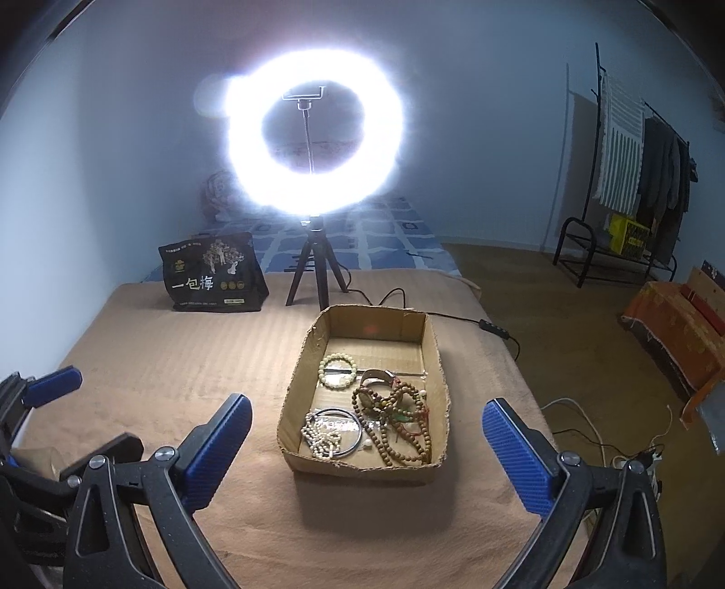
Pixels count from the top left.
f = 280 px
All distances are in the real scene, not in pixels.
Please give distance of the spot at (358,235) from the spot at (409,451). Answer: 78.8 centimeters.
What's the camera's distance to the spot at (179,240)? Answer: 92.9 centimeters.
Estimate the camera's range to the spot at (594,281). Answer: 148.0 centimeters.
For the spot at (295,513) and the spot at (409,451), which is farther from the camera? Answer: The spot at (409,451).
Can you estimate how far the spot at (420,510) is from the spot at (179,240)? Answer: 118.6 centimeters.
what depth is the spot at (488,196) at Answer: 163.3 centimeters.
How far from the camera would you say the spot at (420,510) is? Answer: 24.4 centimeters.
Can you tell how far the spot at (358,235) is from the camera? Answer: 94.9 centimeters.
